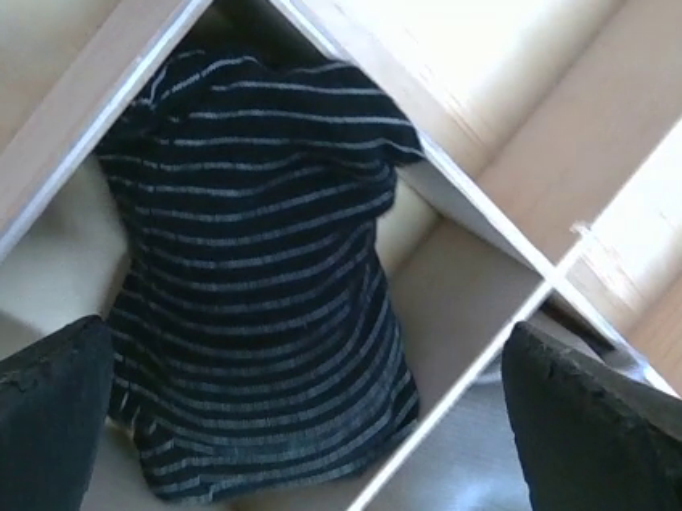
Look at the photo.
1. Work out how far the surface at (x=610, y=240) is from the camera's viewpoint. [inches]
That's 9.8 inches.
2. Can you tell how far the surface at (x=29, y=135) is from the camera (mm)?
Looks like 143 millimetres.
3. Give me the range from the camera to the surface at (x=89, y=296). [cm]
Maybe 17.5 centimetres.
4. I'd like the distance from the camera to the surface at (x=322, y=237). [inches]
Approximately 5.7 inches.
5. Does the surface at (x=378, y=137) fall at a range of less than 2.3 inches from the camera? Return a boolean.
false
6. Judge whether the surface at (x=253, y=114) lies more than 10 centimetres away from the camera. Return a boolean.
true
